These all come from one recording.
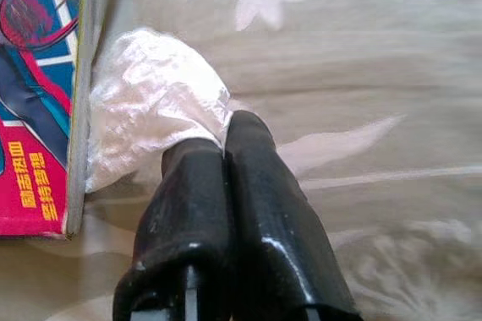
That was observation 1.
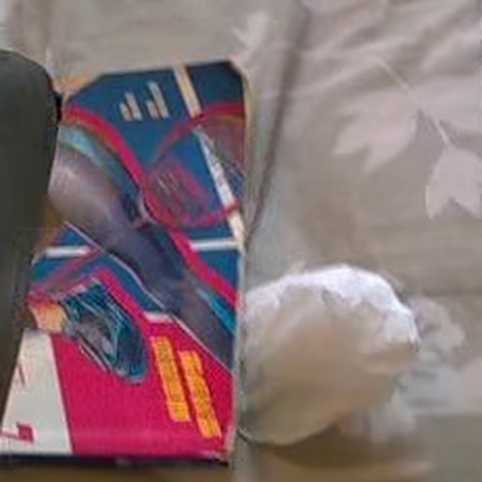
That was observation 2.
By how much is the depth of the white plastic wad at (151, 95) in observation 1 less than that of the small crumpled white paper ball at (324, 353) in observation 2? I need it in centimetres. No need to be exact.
18
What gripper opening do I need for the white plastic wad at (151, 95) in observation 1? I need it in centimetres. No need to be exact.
4
